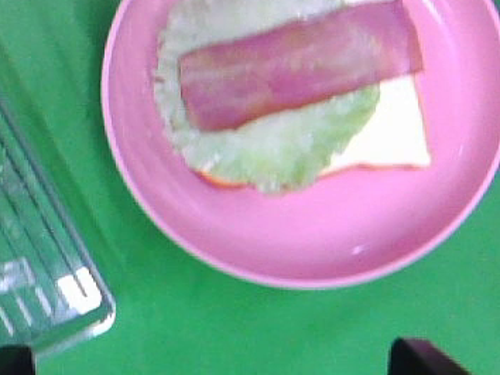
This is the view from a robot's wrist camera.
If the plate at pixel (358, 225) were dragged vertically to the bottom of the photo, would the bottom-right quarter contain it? yes
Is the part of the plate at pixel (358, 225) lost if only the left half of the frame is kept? yes
